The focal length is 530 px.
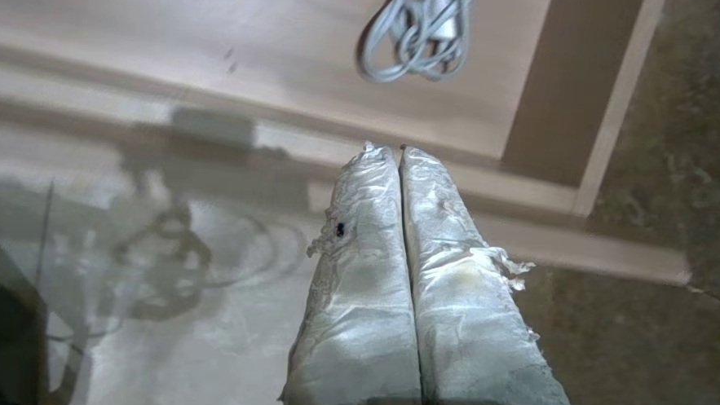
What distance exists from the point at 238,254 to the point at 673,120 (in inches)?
20.51

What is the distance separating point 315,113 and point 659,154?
0.314 m

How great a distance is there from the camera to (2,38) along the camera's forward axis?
1.189 ft

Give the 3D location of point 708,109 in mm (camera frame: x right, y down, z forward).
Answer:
(291, -78, 441)

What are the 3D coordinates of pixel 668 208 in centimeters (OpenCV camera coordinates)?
(26.9, 0.5, 46.2)

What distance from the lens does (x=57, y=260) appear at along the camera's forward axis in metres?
0.644

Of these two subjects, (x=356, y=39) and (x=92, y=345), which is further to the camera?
(x=92, y=345)

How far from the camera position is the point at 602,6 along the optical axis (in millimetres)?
408

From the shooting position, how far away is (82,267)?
2.147ft

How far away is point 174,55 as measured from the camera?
39.8 cm

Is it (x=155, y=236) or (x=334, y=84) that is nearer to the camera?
(x=334, y=84)

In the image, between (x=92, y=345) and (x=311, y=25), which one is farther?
(x=92, y=345)

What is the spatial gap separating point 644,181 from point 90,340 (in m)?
0.690

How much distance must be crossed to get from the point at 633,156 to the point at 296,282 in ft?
1.480

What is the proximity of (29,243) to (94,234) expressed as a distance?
2.92 inches

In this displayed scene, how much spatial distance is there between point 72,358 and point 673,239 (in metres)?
0.723

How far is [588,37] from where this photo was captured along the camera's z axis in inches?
16.41

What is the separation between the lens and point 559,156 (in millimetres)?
429

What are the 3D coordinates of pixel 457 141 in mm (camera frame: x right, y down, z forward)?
(88, -57, 483)

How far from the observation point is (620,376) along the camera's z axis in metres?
0.485

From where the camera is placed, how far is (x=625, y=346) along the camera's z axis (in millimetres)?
484
